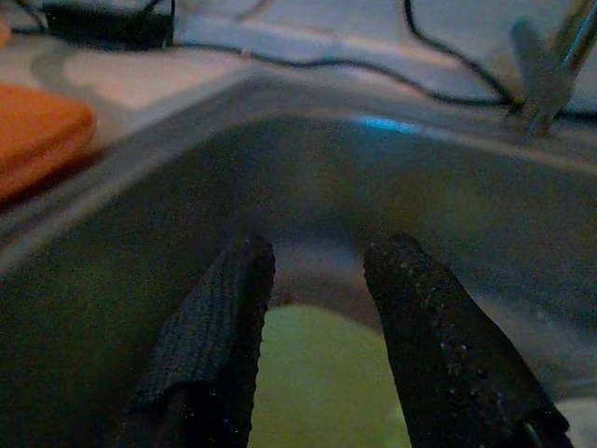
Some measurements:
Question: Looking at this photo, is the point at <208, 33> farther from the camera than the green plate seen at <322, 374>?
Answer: yes

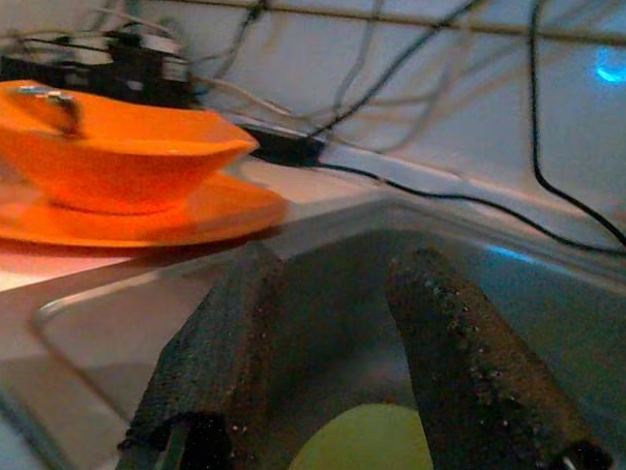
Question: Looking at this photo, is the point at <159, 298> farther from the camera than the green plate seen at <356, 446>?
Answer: no

